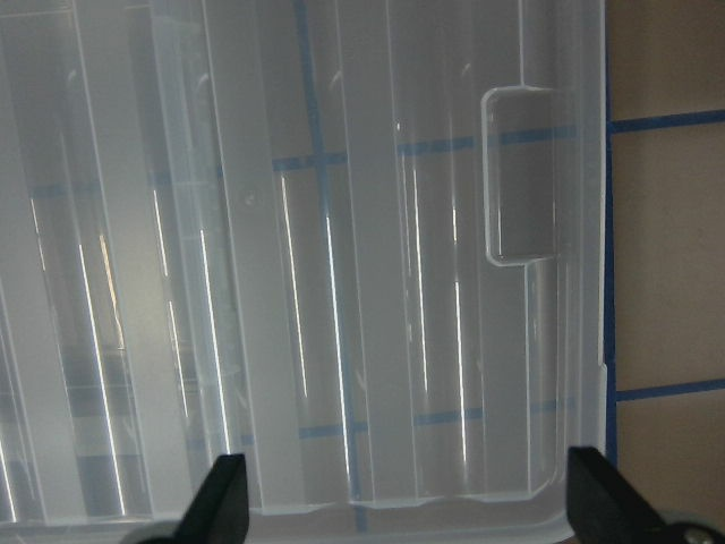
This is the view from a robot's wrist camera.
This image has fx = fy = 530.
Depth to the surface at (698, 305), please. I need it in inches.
18.4
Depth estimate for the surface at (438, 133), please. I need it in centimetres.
43.5
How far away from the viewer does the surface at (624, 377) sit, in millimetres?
477
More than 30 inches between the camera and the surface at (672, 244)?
nope
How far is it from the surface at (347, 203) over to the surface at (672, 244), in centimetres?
28.4
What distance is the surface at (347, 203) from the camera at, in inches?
17.4
